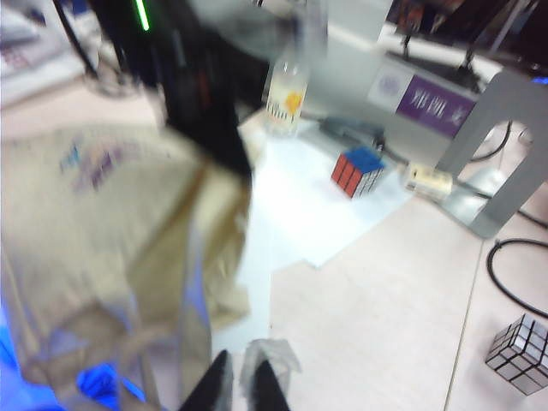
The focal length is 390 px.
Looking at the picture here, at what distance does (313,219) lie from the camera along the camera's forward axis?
605 mm

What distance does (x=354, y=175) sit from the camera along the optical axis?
633 mm

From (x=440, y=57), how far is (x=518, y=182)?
1.647 feet

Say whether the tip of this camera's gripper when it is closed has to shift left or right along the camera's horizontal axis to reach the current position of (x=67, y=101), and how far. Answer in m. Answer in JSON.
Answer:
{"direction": "left", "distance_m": 0.358}

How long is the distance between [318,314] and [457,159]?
0.40 meters

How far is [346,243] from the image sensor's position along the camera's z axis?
22.99 inches

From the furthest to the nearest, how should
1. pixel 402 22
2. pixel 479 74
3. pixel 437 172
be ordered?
pixel 402 22 → pixel 479 74 → pixel 437 172

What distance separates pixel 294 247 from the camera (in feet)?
1.83

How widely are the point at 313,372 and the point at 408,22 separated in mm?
2932

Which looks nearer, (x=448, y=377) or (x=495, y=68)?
(x=448, y=377)

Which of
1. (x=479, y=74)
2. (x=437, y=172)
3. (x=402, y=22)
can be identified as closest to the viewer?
(x=437, y=172)

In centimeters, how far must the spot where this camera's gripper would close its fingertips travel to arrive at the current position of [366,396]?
39.2

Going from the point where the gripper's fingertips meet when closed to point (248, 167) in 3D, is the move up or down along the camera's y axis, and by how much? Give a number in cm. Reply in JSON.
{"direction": "up", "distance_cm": 6.5}

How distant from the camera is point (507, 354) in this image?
1.518ft

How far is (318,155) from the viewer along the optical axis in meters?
0.72

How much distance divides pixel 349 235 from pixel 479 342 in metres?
0.22

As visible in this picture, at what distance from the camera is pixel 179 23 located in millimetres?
231

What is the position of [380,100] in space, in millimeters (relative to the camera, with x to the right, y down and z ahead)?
(189, -193, 725)

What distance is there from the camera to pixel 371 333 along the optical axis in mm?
486

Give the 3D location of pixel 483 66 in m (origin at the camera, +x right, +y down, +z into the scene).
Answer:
(0.527, -0.356, 1.010)

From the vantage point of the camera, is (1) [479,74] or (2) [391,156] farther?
(1) [479,74]

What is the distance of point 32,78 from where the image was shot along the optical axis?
26.60 inches

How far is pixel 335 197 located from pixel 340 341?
0.26m

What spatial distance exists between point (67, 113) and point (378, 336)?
59.8 centimetres

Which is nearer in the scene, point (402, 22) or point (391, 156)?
point (391, 156)

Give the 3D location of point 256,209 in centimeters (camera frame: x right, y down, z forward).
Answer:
(-3.4, 0.8, 59.3)

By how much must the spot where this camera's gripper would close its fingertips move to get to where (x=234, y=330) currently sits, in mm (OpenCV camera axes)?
(-43, 108, 354)
